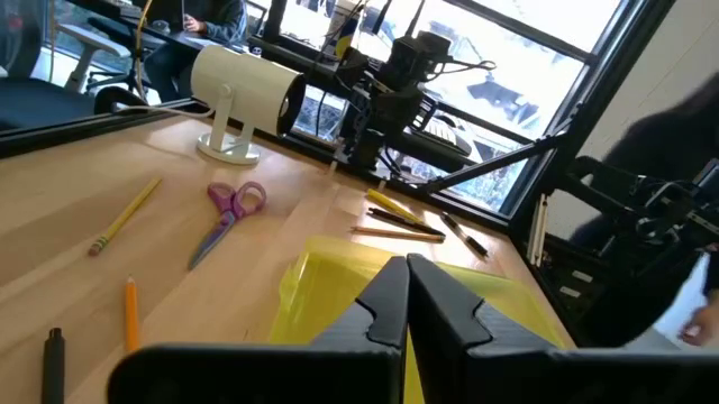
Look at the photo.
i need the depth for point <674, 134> Around 0.832 meters.
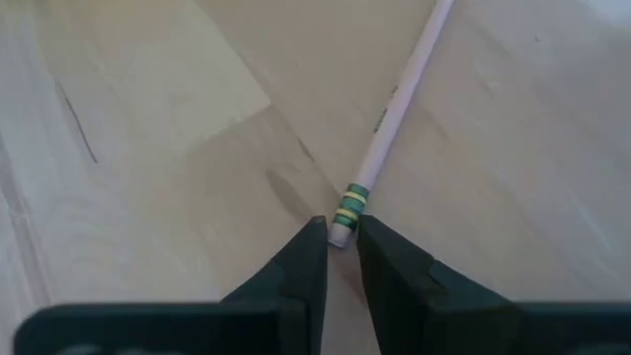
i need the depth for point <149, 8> Around 0.140 meters.
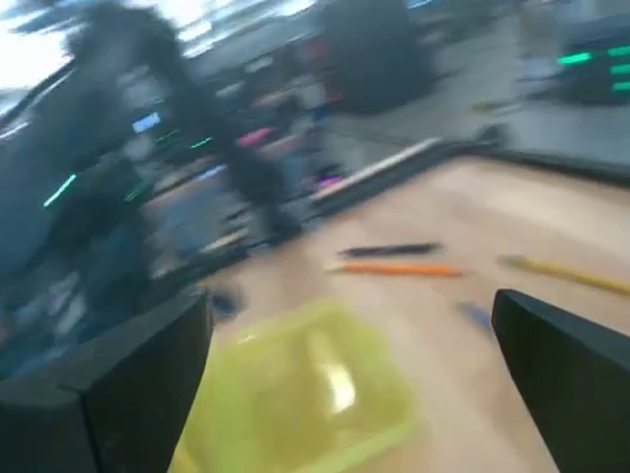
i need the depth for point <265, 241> Around 0.758 meters.
